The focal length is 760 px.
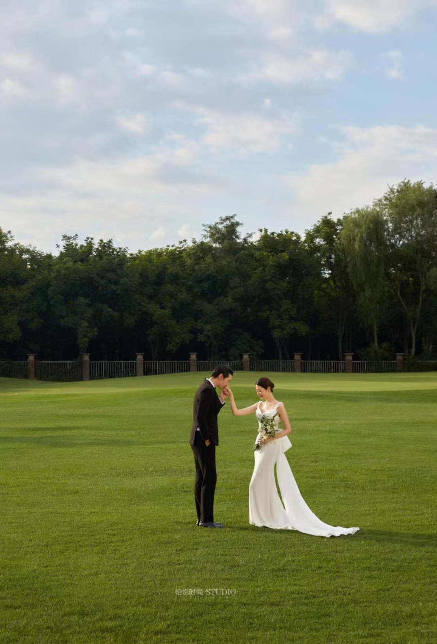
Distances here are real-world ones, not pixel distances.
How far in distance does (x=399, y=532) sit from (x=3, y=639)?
5252mm

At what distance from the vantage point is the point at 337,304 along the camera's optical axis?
66938 mm

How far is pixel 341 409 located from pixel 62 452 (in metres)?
12.7

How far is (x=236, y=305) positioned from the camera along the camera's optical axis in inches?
2371

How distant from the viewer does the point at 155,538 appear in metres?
9.12

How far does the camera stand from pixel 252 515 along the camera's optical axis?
988 centimetres

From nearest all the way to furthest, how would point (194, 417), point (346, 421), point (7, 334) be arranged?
point (194, 417) → point (346, 421) → point (7, 334)

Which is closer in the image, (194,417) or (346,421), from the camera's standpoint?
(194,417)

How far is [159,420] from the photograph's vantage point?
22891 mm

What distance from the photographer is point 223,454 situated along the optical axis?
15867 millimetres

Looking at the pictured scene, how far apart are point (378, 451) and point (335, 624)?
10.0 metres

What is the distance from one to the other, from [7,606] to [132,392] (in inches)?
1040

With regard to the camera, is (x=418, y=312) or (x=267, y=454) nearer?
(x=267, y=454)

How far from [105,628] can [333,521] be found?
4.49m

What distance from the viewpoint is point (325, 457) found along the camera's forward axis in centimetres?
1533

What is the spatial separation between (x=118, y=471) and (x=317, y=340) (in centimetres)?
5670

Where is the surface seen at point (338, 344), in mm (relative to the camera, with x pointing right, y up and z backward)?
(10607, -1997, -67188)

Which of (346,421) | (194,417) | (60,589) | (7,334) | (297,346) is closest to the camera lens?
(60,589)

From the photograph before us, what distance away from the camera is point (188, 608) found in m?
6.69

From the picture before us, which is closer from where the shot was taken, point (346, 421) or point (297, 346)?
point (346, 421)

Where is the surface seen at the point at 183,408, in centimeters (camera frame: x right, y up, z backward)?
(-122, -303, -2667)

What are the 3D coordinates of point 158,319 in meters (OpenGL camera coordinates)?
(-4.60, 0.22, -58.34)

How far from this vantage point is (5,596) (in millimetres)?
7008
